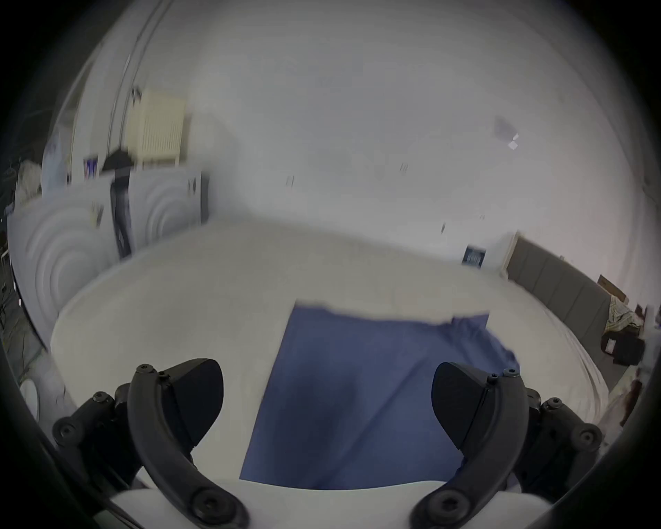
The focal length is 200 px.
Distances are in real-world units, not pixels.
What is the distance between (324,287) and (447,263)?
2.752ft

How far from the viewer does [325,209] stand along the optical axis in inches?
45.16

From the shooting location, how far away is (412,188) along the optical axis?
103.0 centimetres

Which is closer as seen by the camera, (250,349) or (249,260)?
(250,349)

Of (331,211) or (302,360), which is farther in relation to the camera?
(331,211)

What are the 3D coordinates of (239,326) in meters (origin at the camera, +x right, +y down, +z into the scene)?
(-0.200, 0.136, 0.391)

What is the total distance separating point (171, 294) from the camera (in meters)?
0.415

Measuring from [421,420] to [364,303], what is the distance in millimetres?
347

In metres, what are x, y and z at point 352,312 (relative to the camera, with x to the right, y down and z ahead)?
(0.058, 0.125, 0.504)

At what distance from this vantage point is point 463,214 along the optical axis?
1.036 metres

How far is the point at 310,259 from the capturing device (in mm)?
752

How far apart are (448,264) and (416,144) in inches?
28.18

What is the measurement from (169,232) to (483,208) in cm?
190.8

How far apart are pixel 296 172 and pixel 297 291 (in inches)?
32.56

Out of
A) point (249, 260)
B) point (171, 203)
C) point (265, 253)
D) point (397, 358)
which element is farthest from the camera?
point (171, 203)

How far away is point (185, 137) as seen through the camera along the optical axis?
1.020m

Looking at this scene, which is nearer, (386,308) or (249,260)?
(386,308)

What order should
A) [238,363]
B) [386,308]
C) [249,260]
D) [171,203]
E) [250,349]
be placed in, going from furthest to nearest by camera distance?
[171,203] > [249,260] > [386,308] > [250,349] > [238,363]

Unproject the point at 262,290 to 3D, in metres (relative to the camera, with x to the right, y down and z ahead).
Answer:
(-0.186, 0.072, 0.516)

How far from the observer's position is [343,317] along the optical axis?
48.1 centimetres

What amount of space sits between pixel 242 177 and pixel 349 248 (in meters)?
0.849

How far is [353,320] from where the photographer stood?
18.66 inches

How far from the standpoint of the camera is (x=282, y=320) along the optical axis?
0.434m
